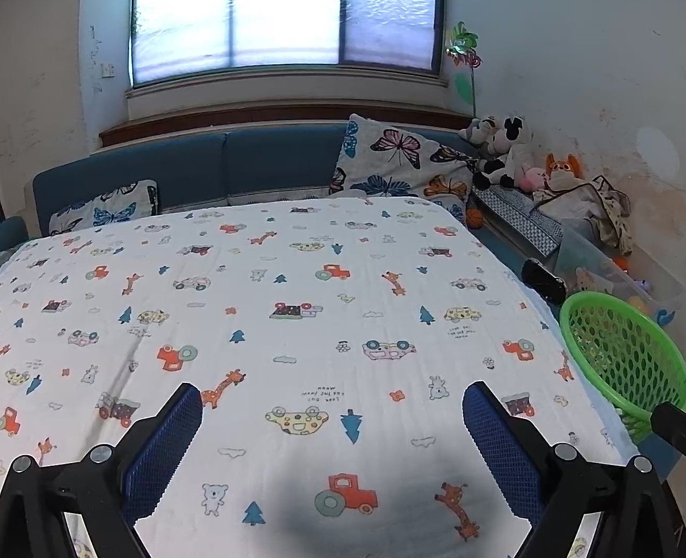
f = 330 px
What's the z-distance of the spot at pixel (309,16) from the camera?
1.536 m

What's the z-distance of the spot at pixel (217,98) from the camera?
1.634 m

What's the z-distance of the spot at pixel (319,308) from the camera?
0.369 m

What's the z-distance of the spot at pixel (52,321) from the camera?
0.314 m

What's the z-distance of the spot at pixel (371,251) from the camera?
0.483 m

